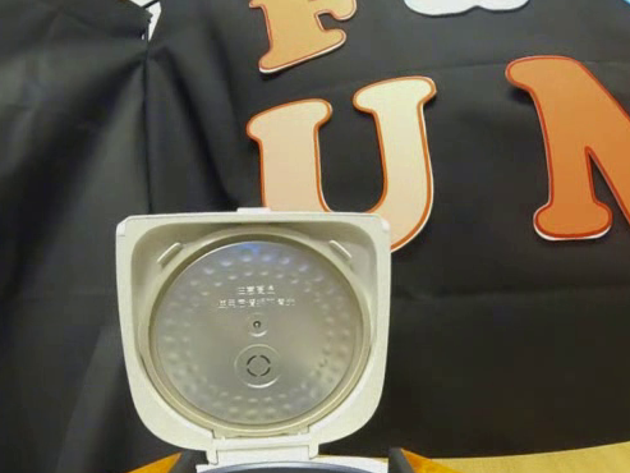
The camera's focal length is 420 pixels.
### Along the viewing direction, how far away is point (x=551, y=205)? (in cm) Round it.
50 cm

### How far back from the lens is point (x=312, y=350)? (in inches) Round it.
14 in

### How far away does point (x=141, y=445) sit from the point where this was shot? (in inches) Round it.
24 in

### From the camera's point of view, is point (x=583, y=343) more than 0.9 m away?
no

